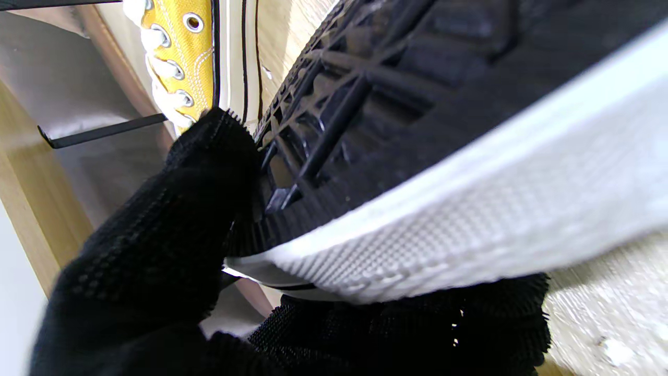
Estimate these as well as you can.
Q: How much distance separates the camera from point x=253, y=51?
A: 16.5 cm
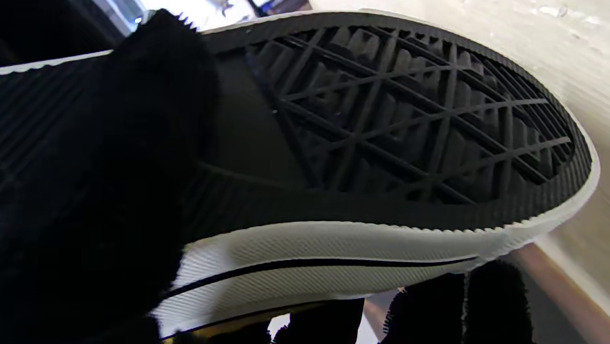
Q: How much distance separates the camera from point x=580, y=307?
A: 39.9 cm
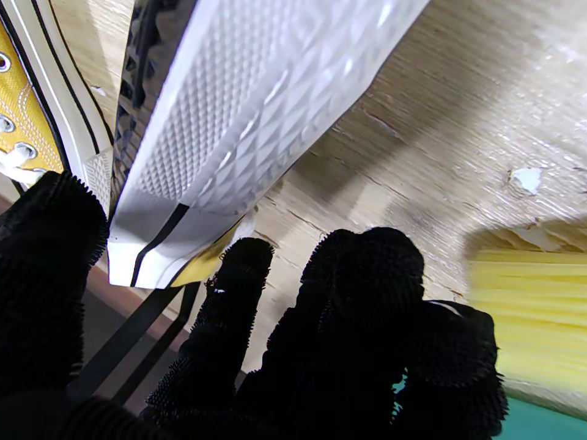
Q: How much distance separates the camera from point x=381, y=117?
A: 11.7 cm
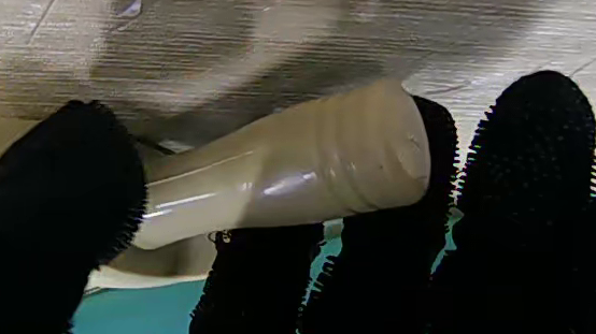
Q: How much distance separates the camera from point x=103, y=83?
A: 11.4 cm
